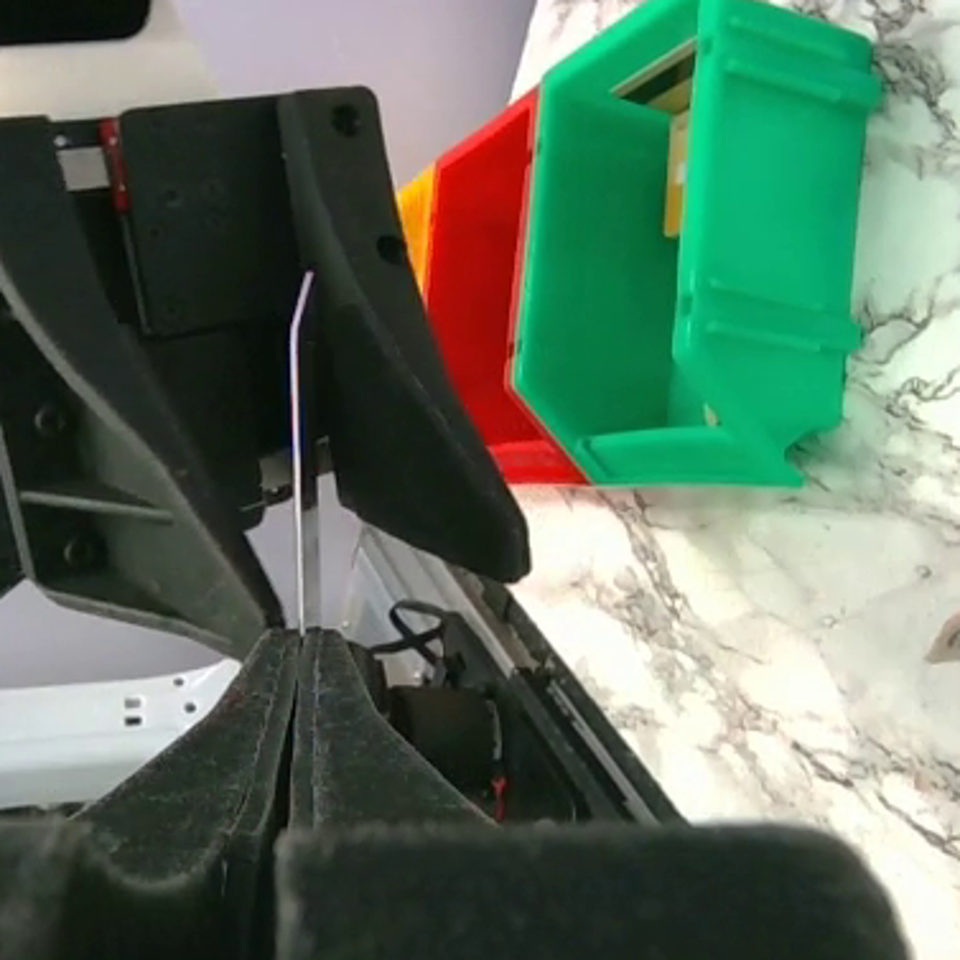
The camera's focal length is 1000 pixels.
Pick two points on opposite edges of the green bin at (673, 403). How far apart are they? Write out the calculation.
Actual size ≈ 13.2 cm
Opposite edges: (531, 202), (853, 235)
Size in the image = √((853 - 531)² + (235 - 202)²) = 324 px
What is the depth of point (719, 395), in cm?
34.1
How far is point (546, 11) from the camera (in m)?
0.621
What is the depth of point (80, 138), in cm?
19.9
